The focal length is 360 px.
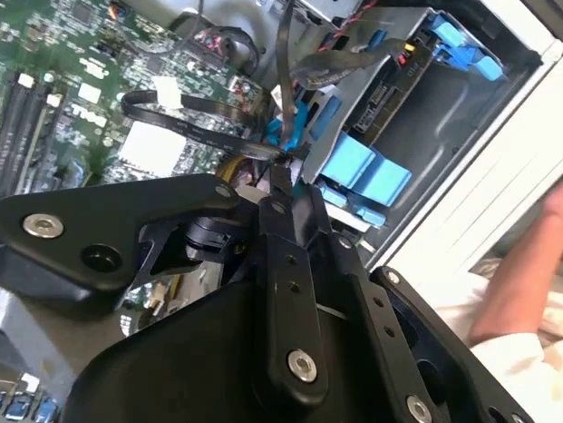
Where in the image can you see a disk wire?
(284, 130)

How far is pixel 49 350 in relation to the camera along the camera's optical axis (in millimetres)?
60

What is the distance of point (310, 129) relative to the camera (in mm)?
243

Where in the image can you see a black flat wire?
(198, 132)

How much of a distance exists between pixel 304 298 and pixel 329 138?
0.15 metres

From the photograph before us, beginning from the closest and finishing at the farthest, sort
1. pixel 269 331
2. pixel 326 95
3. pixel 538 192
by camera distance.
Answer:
pixel 269 331 → pixel 326 95 → pixel 538 192

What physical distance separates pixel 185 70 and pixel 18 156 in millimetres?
150

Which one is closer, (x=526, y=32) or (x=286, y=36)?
(x=526, y=32)

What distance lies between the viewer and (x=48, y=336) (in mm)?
61

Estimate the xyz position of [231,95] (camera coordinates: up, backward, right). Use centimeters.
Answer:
(9.9, -30.5, -4.3)

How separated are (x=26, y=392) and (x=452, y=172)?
36.0 cm

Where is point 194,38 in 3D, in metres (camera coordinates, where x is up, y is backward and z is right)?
(0.134, -0.276, -0.068)

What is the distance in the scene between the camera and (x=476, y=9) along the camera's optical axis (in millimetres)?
172

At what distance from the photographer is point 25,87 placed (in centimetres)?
25.9

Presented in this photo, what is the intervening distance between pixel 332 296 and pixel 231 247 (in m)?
0.03

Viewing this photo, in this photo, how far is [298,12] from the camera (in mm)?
278

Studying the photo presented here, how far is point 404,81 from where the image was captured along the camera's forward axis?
0.609ft

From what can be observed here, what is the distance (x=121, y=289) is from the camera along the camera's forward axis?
6.6 cm

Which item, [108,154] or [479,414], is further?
[108,154]
